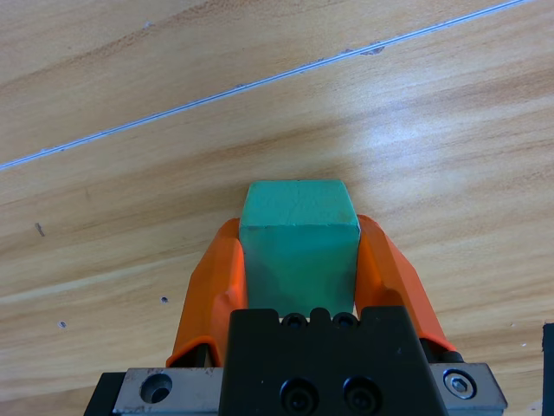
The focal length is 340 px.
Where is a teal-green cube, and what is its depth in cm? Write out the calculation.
Pixel: (299, 234)
Edges: (244, 249), (358, 246)
Apparent span = √((358 − 244)² + (249 − 246)²) = 114 px
True span ≈ 3.9 cm
Distance from the camera = focal length × true span ÷ apparent span = 340 × 3.9 ÷ 114 = 11.6 cm
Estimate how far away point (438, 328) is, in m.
0.086
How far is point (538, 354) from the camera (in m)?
0.184
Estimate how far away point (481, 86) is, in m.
0.127
